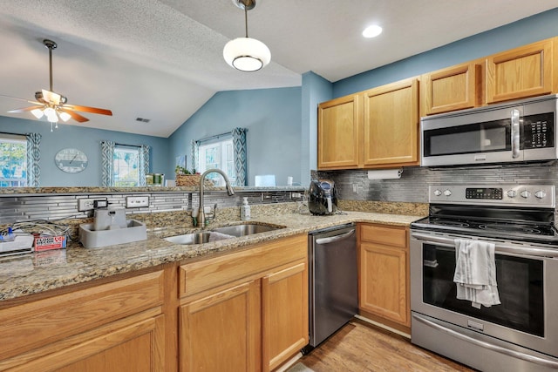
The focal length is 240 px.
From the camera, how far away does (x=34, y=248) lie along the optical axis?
1014 millimetres

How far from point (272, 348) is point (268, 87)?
12.2ft

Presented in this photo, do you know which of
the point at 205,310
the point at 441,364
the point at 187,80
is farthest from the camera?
the point at 187,80

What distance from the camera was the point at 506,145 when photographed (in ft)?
5.44

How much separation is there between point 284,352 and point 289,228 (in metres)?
0.73

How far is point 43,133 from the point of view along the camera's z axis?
502 centimetres

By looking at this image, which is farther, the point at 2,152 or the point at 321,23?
the point at 2,152

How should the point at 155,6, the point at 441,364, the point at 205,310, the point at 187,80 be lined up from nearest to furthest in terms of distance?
1. the point at 205,310
2. the point at 441,364
3. the point at 155,6
4. the point at 187,80

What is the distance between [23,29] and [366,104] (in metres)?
4.16

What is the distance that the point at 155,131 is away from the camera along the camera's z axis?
648 cm

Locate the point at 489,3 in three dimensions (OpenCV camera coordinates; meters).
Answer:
(1.43, -1.24, 1.66)

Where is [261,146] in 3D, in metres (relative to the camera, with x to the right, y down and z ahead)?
(-0.30, -0.68, 4.25)

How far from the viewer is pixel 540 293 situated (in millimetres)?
1321

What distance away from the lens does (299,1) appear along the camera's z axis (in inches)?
64.7

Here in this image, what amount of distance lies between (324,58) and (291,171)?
68.4 inches

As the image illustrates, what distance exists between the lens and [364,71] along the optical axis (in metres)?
2.64

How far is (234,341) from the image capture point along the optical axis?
1.20 meters

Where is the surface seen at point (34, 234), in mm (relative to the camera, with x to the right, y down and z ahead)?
(-1068, 213, 1067)

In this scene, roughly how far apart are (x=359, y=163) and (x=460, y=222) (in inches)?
37.3

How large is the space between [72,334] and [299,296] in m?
1.14

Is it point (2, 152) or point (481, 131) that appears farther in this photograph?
point (2, 152)

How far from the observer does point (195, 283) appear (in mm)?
1062

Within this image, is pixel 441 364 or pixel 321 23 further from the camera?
pixel 321 23
